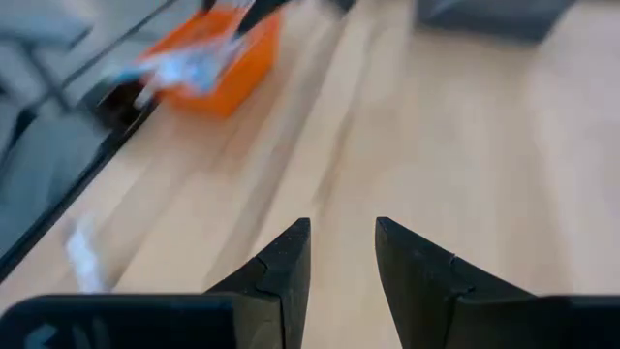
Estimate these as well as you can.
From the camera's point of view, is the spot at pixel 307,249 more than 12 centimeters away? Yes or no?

No.

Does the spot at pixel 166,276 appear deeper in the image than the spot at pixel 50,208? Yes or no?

No.

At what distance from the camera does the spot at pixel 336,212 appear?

27.2 centimeters.

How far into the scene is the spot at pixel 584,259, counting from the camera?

23.4 centimeters.

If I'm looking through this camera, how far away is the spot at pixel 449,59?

41.7 centimeters.

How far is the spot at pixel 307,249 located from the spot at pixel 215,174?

24.3 centimeters.

